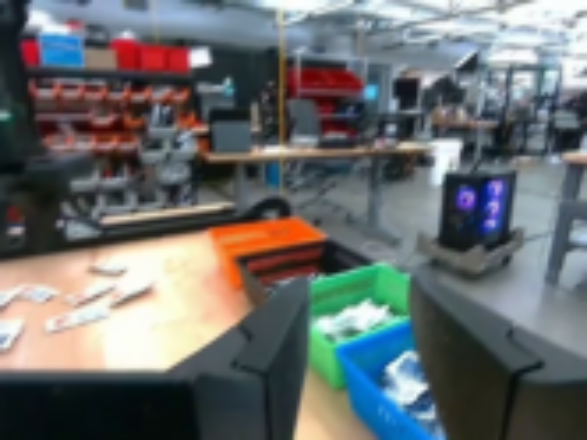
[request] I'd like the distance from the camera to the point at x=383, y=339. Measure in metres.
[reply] 0.332
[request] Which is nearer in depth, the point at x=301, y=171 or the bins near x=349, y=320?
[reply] bins near x=349, y=320
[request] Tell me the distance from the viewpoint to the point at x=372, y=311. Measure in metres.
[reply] 0.413
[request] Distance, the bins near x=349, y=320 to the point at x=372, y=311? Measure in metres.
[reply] 0.034
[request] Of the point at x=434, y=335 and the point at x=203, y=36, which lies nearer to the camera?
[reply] point at x=434, y=335
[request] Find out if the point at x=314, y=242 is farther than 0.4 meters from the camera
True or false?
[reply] True.
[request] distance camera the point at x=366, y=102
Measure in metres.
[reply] 4.631
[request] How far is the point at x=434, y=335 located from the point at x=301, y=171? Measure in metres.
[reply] 3.471
